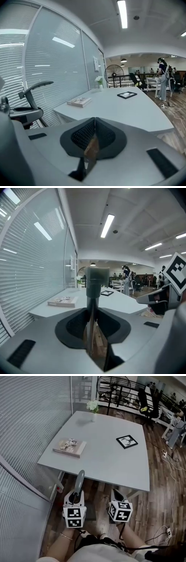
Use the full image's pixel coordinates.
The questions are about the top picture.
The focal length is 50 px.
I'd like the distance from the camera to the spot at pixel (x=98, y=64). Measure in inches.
~71 inches
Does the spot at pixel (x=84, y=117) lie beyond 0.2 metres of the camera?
yes
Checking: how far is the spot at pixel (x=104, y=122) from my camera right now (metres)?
~0.09 metres
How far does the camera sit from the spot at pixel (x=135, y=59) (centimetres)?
~273 centimetres
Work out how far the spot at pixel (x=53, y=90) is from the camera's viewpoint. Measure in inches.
~23 inches
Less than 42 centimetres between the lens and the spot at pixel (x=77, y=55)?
no
